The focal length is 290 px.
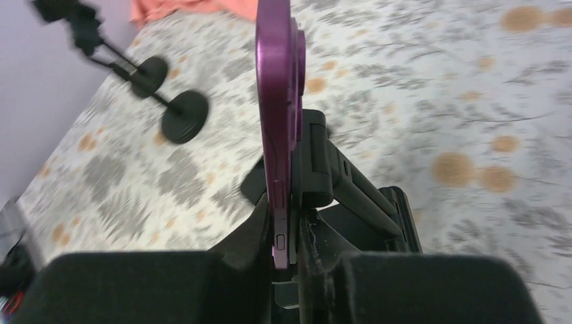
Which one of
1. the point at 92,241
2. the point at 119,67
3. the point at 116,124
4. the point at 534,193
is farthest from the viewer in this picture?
the point at 116,124

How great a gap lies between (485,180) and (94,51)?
1.605 feet

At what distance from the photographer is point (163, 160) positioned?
0.533 metres

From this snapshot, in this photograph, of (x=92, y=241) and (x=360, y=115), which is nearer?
(x=360, y=115)

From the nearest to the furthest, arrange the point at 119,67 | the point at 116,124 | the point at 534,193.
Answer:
the point at 534,193
the point at 119,67
the point at 116,124

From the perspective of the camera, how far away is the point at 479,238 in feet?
0.895

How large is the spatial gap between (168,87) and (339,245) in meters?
0.633

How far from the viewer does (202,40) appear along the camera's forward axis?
0.637 meters

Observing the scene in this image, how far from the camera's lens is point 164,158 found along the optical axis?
0.534 metres

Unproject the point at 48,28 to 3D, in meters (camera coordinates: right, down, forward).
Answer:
(-0.583, -0.331, 0.699)

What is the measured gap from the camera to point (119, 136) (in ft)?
2.091

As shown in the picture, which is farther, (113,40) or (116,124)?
(113,40)

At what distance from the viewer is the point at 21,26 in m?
0.665

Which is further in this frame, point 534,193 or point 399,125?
point 399,125

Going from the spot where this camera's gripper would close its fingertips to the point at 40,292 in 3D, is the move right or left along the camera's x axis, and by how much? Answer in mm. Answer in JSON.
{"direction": "left", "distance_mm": 26}

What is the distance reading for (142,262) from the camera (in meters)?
0.034

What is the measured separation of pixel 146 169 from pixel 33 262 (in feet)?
1.075

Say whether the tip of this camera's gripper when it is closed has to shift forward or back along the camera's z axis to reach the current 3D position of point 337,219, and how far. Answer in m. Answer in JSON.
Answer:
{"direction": "forward", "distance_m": 0.081}

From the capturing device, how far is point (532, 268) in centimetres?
24.8

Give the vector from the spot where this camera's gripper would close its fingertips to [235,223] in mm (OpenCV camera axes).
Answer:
(-74, 62, 257)

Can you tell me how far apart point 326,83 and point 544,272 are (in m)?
0.325

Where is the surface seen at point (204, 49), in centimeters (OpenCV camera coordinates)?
(-17.9, -24.6, 61.8)

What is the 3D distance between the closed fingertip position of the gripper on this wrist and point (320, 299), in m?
0.095

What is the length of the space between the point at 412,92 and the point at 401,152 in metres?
0.082

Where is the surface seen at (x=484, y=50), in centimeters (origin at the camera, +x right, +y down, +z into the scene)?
(23.2, -13.6, 34.2)

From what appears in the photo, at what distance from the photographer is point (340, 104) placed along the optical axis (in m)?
0.404

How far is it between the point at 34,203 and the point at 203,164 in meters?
0.523
